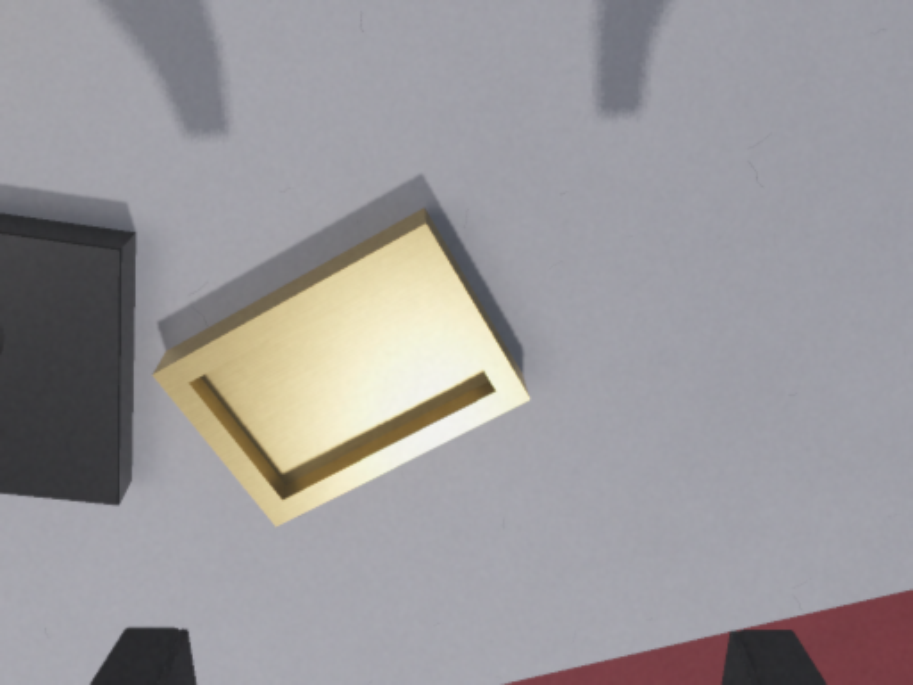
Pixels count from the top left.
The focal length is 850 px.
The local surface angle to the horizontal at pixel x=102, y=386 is 0 deg.
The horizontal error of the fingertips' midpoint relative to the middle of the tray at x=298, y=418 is 26 mm.
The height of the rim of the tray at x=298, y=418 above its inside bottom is 8 mm.
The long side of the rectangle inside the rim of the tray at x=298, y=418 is 73 mm.
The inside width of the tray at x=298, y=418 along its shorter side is 46 mm.
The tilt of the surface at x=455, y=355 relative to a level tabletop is 0 deg.
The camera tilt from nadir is 26 deg.
